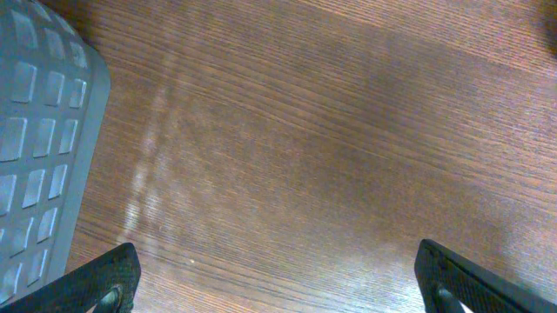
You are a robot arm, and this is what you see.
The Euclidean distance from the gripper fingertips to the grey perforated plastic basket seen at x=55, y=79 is 19.2 cm.
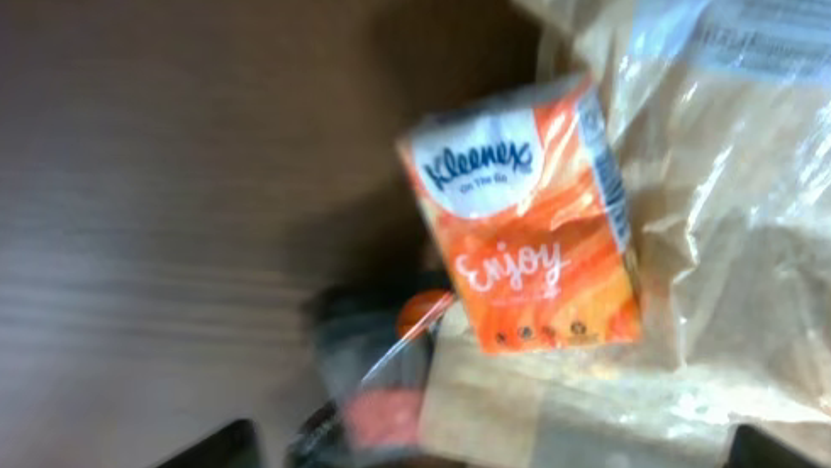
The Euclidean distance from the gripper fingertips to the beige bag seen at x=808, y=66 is 11.5 cm.
